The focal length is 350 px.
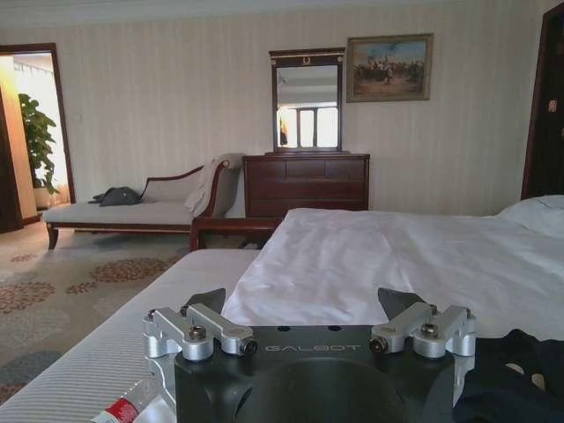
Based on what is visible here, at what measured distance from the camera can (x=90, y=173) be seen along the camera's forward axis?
3.881m

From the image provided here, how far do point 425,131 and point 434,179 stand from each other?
48.3 centimetres

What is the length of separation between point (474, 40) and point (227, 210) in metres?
2.828

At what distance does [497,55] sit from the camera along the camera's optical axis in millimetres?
3198

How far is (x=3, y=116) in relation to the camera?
3.932 metres

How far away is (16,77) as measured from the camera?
406.5 centimetres

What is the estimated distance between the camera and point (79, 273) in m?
2.669

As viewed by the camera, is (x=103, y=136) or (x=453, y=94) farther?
(x=103, y=136)

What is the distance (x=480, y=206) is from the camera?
346.0cm

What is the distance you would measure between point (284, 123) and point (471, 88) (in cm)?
182.4

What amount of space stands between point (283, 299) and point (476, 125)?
3.363 metres

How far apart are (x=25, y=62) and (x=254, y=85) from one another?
2.693m

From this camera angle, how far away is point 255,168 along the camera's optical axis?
319.5 cm

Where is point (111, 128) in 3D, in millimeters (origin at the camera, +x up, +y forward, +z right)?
(965, 3758, -1882)

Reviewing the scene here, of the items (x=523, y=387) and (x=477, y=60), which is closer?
(x=523, y=387)

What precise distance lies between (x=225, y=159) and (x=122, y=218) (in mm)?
1106

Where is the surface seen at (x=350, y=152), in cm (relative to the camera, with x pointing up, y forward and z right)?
(65.5, 351.6, 67.2)

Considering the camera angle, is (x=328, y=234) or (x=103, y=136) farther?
(x=103, y=136)

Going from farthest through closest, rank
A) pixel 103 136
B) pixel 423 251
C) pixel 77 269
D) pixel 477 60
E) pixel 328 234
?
pixel 103 136, pixel 477 60, pixel 77 269, pixel 328 234, pixel 423 251

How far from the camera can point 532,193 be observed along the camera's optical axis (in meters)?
3.225

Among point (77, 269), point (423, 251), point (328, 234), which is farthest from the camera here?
point (77, 269)

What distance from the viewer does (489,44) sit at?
3.189 m

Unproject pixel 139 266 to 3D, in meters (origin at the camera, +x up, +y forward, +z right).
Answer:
(-0.405, 2.803, -1.170)
